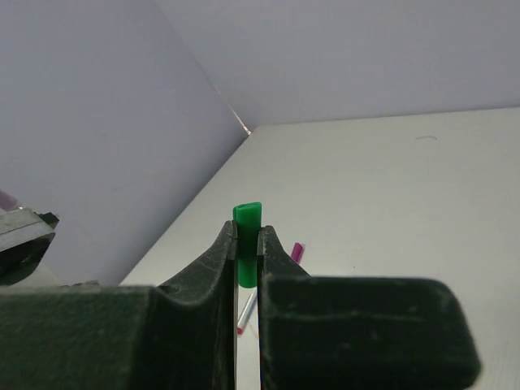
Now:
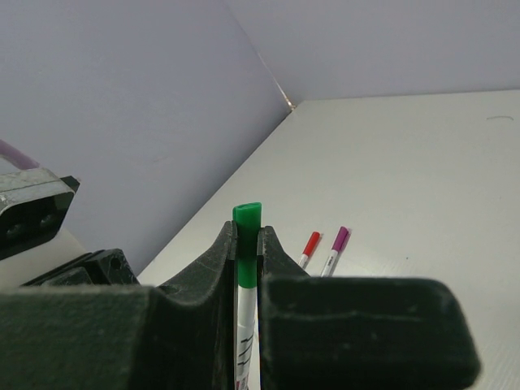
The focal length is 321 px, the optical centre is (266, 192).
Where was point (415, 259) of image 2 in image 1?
[361, 267]
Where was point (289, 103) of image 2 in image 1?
[245, 128]
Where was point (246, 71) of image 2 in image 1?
[203, 100]
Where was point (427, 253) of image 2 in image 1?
[371, 261]
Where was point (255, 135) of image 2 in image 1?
[214, 160]
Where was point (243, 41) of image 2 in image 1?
[198, 71]
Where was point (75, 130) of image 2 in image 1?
[29, 162]
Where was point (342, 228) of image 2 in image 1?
[296, 244]
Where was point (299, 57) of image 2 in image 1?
[252, 86]
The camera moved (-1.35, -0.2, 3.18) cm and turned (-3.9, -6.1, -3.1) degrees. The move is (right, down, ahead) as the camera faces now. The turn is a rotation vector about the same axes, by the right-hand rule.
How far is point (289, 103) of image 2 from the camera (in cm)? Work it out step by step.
In image 1: (245, 128)
Lens distortion: small
With the camera's turn undone = (245, 128) rotated by (3.9, 6.1, 3.1) degrees = (283, 105)
Shift in x = 283 − 289 = -6 px, too small to triangulate
Depth ≈ 92.1 cm
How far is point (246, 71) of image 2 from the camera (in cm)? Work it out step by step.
In image 1: (203, 100)
Lens distortion: small
With the camera's turn undone = (203, 100) rotated by (3.9, 6.1, 3.1) degrees = (243, 75)
Shift in y = 75 − 71 = 4 px, too small to triangulate
Depth ≈ 82.6 cm
